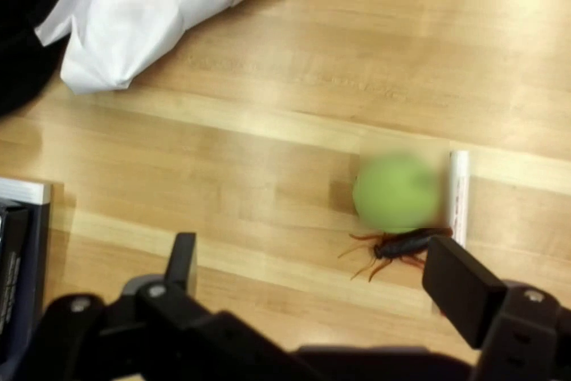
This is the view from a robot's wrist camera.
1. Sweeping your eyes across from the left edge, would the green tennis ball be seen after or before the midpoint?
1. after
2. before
1
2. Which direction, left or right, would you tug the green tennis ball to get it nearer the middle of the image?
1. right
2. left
2
